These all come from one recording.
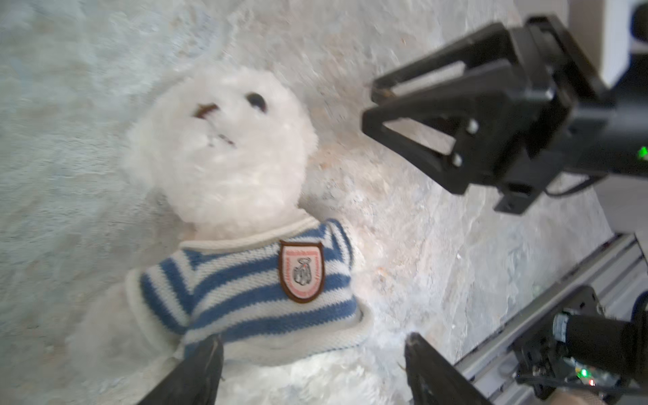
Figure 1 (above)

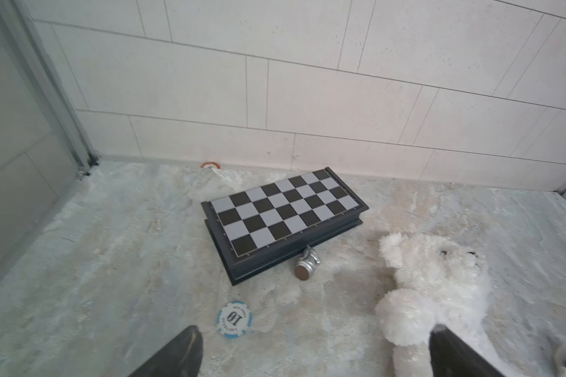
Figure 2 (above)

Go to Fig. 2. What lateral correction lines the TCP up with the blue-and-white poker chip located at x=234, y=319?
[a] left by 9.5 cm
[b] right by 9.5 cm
a
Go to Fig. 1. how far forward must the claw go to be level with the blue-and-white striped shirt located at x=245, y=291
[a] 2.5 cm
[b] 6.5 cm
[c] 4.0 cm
c
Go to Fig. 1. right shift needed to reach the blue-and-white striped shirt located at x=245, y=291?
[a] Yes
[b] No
b
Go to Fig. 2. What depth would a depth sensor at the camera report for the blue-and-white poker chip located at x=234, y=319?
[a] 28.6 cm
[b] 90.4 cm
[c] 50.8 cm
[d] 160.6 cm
a
